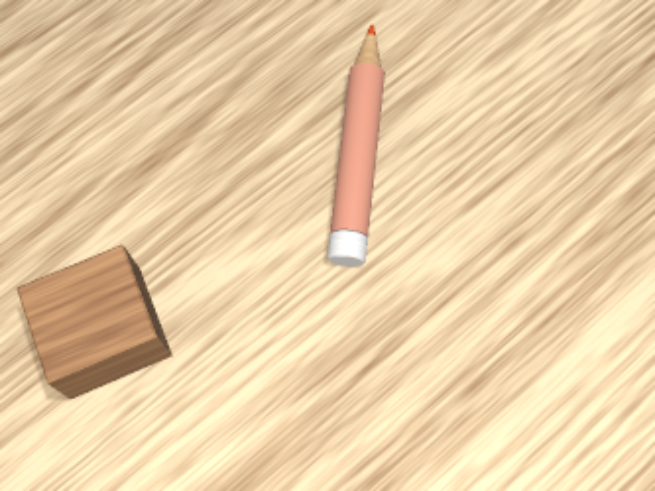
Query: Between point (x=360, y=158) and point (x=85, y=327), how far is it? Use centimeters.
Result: 15.1
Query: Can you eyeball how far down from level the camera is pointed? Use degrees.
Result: 71
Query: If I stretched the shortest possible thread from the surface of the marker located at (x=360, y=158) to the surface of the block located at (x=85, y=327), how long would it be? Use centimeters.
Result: 8.5
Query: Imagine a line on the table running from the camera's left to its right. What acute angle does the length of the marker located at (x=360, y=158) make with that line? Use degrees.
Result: 84
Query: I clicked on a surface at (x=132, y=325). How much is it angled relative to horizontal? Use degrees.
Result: 0
